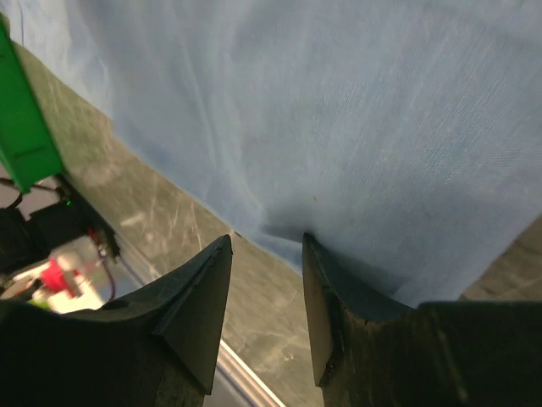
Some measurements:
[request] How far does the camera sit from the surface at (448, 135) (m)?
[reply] 0.078 m
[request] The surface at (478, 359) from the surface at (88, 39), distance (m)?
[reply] 0.262 m
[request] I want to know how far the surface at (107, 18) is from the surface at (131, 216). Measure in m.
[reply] 0.224 m
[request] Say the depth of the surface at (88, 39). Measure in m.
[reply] 0.215 m
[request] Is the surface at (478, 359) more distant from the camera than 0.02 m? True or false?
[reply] true
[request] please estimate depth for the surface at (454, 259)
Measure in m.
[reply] 0.095 m
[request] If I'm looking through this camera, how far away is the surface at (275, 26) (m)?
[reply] 0.094 m
